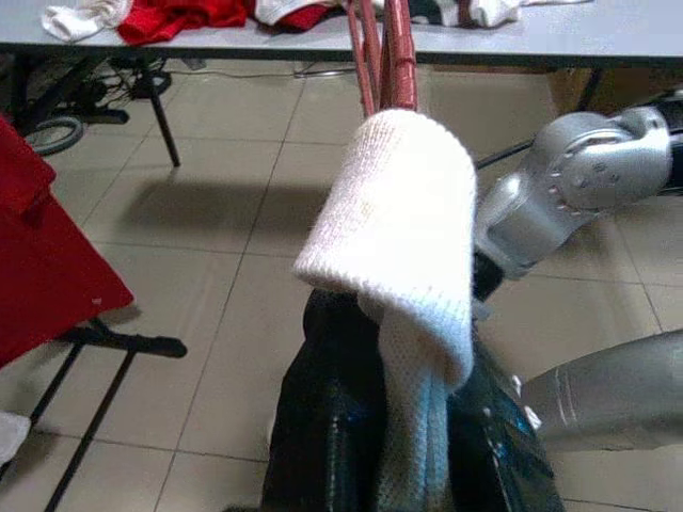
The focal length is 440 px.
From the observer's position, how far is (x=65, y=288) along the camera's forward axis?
0.804 metres

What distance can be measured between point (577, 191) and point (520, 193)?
3.4cm

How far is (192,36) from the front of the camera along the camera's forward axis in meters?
0.599

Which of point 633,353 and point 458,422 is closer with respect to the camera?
point 458,422

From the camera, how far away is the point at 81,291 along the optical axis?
2.736 ft

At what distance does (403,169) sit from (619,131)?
0.262 metres

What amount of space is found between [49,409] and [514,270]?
1075mm

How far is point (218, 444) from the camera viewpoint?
0.925 m

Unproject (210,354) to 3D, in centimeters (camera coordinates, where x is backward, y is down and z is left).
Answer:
(-105.1, 24.4, 33.3)

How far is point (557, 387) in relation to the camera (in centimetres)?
46.6

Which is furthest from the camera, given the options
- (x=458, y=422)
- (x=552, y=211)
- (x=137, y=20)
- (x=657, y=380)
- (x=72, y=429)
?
(x=72, y=429)

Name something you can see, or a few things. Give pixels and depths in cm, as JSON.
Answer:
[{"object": "white cloth", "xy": [401, 235], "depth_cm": 5.6}]

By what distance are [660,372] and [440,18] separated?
1.650 ft

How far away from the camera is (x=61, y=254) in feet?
2.493

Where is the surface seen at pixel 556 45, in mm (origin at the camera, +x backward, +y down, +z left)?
(-568, -272, -271)

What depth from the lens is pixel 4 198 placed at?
0.636 m

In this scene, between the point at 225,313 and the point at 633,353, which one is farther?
the point at 225,313

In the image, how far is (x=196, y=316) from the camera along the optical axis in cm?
111.6
